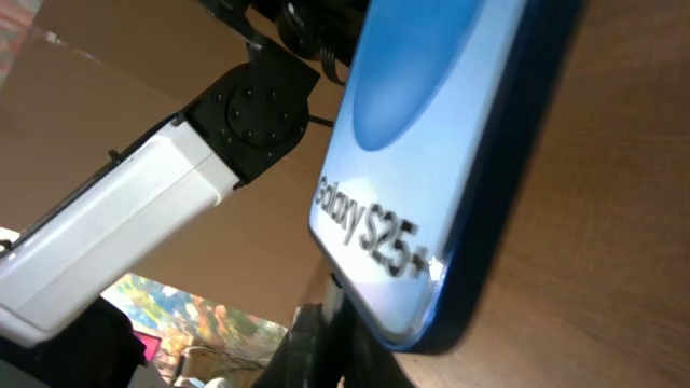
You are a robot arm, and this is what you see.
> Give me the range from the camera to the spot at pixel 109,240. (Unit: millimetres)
223 mm
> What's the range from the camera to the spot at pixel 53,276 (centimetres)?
22.0 cm
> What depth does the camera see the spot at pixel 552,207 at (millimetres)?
384 mm
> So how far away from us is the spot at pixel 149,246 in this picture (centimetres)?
22.9 cm
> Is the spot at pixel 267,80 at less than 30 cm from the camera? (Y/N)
Y
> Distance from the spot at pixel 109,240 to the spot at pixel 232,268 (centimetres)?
70.4 cm
